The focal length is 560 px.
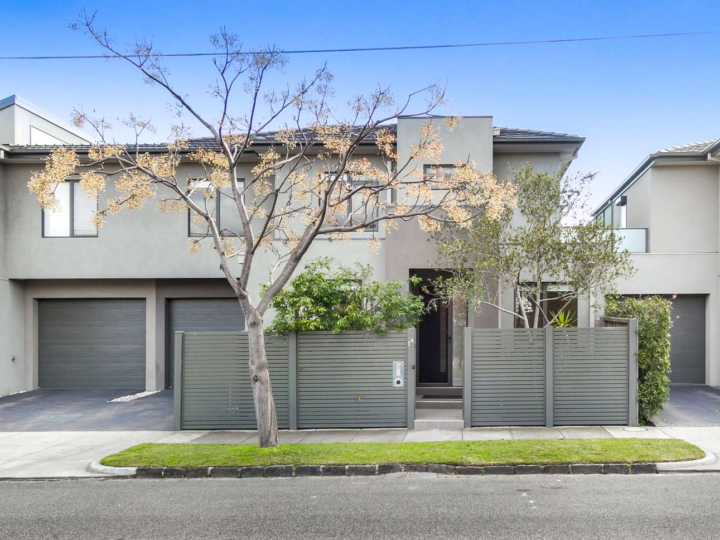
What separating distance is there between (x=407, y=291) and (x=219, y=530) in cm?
839

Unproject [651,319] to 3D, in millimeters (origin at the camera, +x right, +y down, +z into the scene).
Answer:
(5512, 932, 10510)

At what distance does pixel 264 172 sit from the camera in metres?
9.45

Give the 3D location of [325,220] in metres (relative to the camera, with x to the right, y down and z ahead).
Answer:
(-0.79, -1.17, 13.19)

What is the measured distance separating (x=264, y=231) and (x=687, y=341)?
12706 millimetres

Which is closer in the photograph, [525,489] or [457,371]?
[525,489]

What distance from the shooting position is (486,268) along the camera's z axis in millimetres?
11437

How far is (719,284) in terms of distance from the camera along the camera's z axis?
49.1 ft

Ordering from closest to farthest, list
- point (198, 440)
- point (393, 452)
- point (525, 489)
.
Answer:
point (525, 489)
point (393, 452)
point (198, 440)

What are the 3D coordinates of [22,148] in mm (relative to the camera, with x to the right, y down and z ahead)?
(-9277, -3348, 15677)

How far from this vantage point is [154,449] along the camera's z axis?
9042 mm

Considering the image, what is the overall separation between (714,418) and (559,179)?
5.57m

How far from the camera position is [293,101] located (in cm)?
951

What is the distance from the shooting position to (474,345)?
426 inches

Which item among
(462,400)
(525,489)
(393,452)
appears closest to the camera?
(525,489)

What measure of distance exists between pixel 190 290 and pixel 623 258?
11.5m

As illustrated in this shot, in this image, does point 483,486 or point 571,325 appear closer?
point 483,486

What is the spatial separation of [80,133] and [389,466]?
59.3 ft

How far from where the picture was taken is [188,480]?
310 inches

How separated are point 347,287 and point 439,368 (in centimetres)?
406

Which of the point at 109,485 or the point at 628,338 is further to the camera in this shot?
the point at 628,338

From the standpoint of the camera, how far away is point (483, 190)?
36.0 feet

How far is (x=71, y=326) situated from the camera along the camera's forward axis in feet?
55.0
